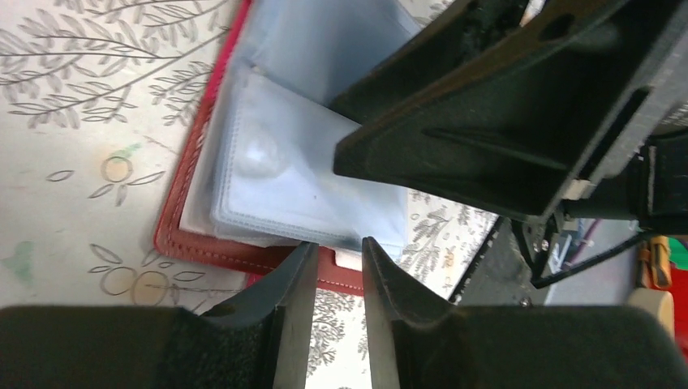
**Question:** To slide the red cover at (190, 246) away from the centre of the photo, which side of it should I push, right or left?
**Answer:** Right

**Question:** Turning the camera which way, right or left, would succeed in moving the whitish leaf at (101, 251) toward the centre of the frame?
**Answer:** Left

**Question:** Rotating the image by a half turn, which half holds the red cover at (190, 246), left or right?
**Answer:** Right

